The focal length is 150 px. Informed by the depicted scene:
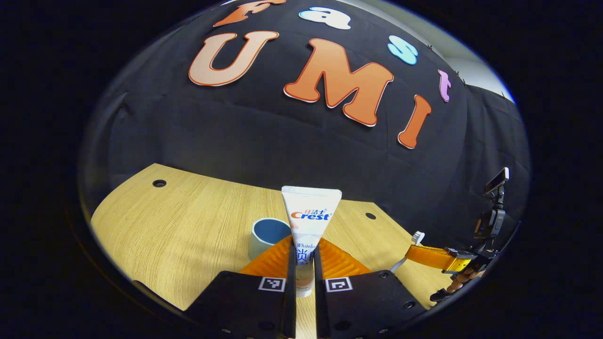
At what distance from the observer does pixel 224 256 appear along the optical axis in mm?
245

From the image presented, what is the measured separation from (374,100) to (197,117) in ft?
2.19

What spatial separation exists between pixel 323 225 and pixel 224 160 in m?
0.51

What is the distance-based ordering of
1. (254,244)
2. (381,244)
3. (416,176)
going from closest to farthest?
(254,244)
(381,244)
(416,176)

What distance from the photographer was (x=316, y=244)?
0.12 metres

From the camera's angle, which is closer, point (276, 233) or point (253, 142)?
point (276, 233)

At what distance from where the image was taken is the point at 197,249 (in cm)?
22.6

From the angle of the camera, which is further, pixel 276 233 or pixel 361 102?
pixel 361 102

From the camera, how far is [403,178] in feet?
2.25

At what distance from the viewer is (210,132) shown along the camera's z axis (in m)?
0.45

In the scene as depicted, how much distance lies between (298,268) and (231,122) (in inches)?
19.98

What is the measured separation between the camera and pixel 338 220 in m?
0.52

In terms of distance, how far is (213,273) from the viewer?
0.19m

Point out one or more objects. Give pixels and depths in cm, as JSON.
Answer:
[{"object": "pale blue cup", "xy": [269, 235], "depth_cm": 30.5}, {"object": "wooden desktop", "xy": [179, 225], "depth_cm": 25.9}, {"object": "white toothpaste tube", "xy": [311, 218], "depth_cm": 11.1}]

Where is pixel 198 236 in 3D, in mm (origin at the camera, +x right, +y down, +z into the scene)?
(-244, 169, 263)

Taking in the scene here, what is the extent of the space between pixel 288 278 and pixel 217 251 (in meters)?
0.28

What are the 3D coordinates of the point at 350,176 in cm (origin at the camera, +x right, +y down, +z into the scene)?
(21.0, 1.8, 62.9)

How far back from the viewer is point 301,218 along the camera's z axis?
111mm
